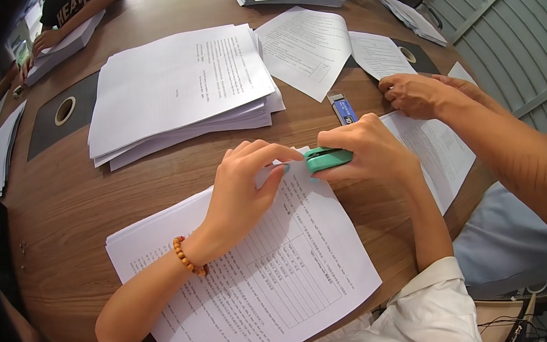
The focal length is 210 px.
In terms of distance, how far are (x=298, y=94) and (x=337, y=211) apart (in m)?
0.204

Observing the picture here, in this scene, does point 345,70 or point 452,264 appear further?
point 345,70

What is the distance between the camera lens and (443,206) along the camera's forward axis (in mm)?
301

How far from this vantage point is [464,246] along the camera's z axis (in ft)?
0.765

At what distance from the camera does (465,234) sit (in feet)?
0.852

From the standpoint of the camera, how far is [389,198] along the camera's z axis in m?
0.300

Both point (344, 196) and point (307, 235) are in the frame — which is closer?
point (307, 235)

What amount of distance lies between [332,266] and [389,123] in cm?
27.4

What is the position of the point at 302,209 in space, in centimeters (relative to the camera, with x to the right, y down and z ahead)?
(3.4, 4.6, 24.6)

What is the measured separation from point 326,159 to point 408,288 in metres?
0.247

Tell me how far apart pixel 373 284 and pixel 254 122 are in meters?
0.275

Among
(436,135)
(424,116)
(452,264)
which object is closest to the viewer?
(452,264)

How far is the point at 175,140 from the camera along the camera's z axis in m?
0.274

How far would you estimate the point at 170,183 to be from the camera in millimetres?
258

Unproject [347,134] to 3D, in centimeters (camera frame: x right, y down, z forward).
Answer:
(7.5, -3.8, 20.5)

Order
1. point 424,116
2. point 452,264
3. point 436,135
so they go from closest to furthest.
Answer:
point 452,264
point 424,116
point 436,135

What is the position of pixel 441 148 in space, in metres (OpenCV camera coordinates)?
(0.364, -0.053, 0.354)

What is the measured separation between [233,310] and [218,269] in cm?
5.1

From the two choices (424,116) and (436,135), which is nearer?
(424,116)

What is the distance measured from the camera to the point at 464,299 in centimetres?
13.8

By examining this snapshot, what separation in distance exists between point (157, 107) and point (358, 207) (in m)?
0.334

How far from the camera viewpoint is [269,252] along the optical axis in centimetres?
22.4

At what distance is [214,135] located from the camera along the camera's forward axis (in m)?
0.295
